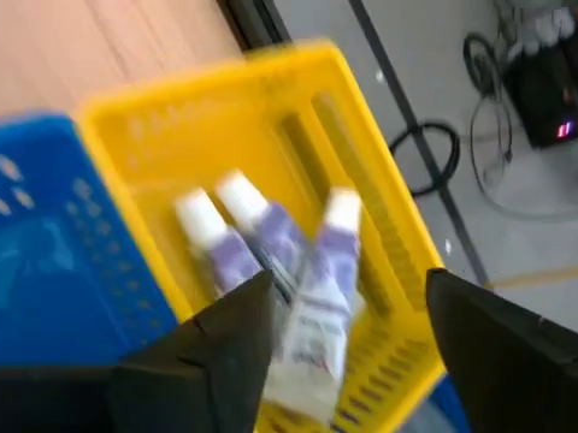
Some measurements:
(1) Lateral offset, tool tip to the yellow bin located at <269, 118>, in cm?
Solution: 3.3 centimeters left, approximately.
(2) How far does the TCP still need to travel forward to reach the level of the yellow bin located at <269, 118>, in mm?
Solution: 108 millimeters along the approach axis.
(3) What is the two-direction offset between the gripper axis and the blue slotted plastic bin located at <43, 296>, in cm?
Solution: You'd move 11.1 centimeters left and 2.2 centimeters down.
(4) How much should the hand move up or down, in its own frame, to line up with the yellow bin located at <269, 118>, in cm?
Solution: Move 3.4 centimeters up.
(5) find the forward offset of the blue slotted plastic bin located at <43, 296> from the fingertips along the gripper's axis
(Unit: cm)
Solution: About 2.9 centimeters along the axis.
